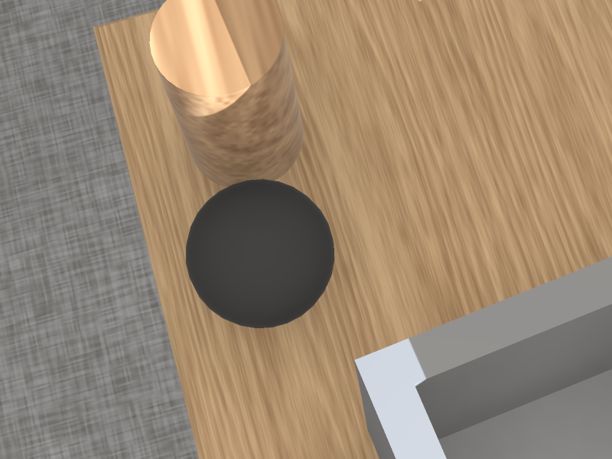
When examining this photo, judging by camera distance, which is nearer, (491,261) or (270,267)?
(270,267)

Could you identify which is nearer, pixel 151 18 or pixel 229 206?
pixel 229 206

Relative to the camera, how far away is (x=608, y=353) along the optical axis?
1.264 ft

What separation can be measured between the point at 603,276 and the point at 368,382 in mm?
62

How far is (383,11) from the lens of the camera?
0.457 meters

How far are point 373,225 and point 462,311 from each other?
38 mm

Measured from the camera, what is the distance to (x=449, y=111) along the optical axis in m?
0.442

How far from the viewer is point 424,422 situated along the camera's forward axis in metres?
0.332

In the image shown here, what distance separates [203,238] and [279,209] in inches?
0.90

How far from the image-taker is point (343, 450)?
16.02 inches

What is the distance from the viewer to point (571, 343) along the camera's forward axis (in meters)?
0.359

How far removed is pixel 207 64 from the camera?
38.1 cm

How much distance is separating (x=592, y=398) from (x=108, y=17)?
3.464 feet

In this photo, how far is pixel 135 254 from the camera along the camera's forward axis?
1298 mm

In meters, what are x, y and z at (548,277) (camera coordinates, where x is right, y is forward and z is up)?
(0.072, 0.420, -0.014)

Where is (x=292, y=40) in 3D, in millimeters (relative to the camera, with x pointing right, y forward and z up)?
(-4, 456, 61)

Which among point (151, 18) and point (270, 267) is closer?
point (270, 267)

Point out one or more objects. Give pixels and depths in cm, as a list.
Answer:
- cylinder [229,86]: 37.8 cm
